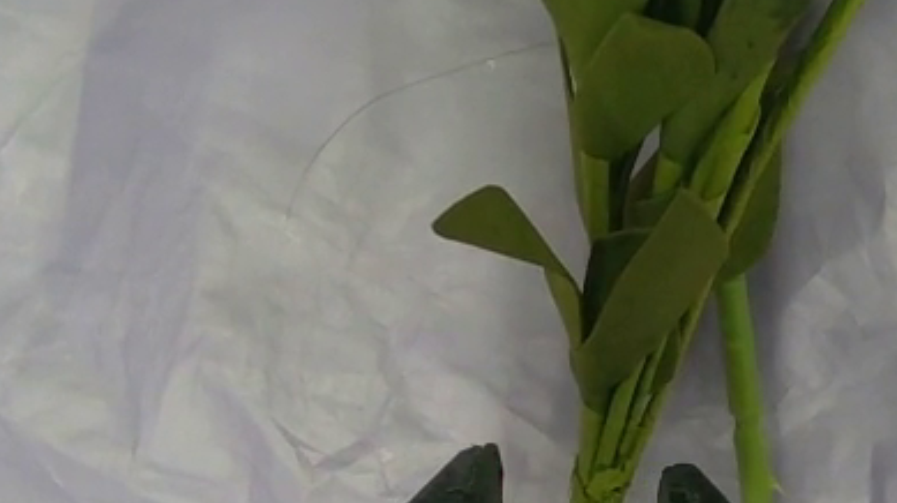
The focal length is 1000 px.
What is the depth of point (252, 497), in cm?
18.5
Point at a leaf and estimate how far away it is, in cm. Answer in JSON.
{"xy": [646, 74], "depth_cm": 11.6}
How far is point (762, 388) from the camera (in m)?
0.157
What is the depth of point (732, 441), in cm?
15.9
